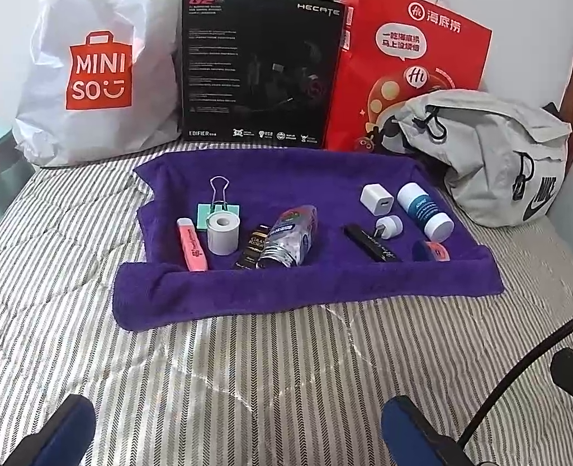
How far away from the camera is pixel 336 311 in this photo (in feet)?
0.942

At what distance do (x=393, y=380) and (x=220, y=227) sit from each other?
7.66 inches

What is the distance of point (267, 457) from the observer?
0.603 feet

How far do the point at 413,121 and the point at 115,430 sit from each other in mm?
469

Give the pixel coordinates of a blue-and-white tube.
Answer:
(425, 211)

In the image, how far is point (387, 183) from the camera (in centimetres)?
46.1

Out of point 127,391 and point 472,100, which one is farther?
point 472,100

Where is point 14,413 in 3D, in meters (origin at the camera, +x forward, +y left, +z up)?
(0.167, 0.200, -0.125)

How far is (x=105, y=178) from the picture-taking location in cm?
40.6

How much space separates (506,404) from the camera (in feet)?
0.763

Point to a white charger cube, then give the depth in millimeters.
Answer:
(375, 198), 388 millimeters

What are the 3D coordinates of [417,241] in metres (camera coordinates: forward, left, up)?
(0.351, -0.140, -0.004)

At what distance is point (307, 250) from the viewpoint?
1.010 ft

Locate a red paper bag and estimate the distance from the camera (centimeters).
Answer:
(406,61), 41.9 centimeters

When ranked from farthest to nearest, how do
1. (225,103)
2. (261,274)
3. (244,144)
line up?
(244,144)
(225,103)
(261,274)

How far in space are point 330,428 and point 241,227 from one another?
21.2 centimetres

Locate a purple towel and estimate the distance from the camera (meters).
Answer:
[300, 286], 0.270 meters

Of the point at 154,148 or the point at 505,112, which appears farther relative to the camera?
the point at 154,148

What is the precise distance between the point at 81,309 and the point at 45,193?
0.224 meters

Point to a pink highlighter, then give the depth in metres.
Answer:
(191, 243), 0.303 metres

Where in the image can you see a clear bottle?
[289, 237]

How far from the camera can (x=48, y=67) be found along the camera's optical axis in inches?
13.10

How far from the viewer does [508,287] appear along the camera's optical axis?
35.6 cm
